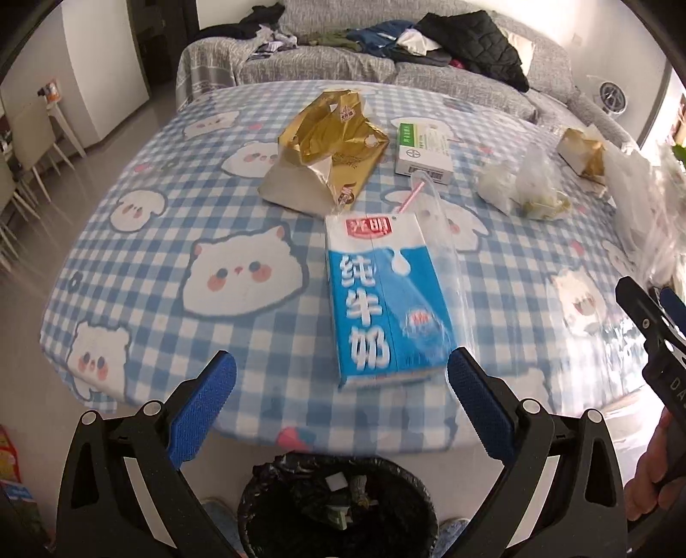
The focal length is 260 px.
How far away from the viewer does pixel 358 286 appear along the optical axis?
14.8cm

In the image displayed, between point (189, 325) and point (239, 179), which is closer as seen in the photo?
point (189, 325)

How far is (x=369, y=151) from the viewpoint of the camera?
0.273 m

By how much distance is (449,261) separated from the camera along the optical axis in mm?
212

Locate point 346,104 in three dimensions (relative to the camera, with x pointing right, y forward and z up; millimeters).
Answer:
(7, 249, 200)

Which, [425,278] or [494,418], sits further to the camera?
[425,278]

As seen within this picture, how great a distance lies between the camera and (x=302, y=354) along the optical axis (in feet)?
0.558

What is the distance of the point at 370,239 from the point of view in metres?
0.167

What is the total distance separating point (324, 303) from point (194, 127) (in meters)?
0.397

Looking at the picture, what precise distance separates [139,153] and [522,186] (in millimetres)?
564

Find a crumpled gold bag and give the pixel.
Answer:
(330, 150)

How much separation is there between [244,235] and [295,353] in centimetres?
11.5

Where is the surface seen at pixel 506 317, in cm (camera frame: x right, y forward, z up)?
(13.7, 18.6, -3.0)

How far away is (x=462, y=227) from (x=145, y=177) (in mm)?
406

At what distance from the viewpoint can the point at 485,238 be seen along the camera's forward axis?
227mm

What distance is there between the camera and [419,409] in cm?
15.2

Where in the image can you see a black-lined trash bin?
(339,507)

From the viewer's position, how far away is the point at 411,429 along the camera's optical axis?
146 millimetres
